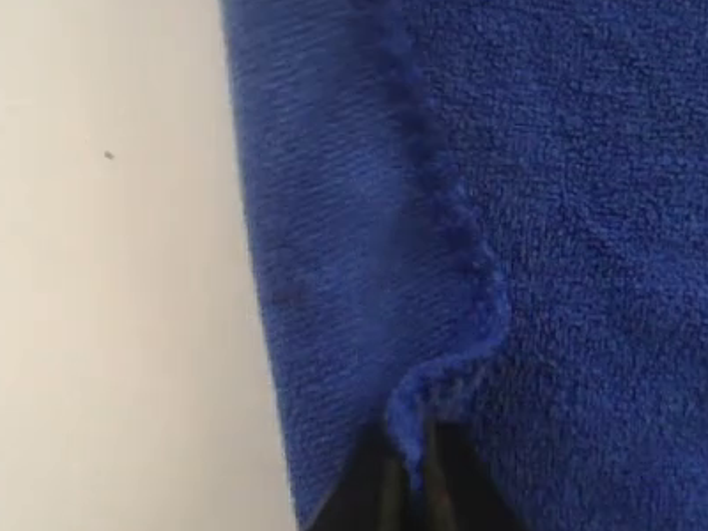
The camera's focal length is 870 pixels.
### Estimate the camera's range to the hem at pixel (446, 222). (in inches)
5.6

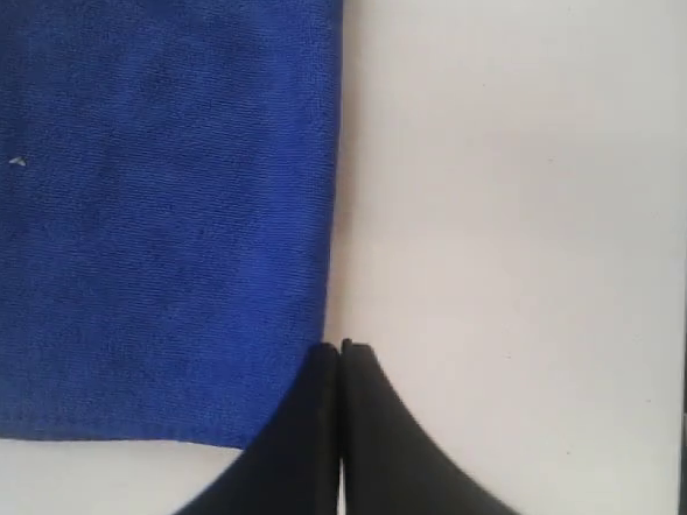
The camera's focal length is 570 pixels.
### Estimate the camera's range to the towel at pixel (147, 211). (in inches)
8.7

